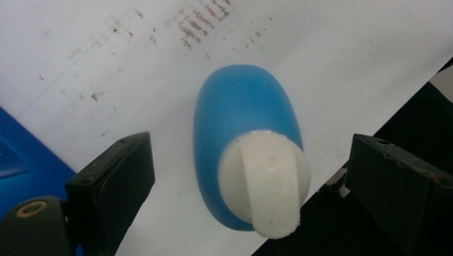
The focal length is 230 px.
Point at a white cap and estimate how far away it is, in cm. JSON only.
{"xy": [263, 166], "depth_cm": 7.4}
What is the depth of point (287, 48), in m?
0.268
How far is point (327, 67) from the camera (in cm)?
27.4
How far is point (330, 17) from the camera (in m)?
0.270
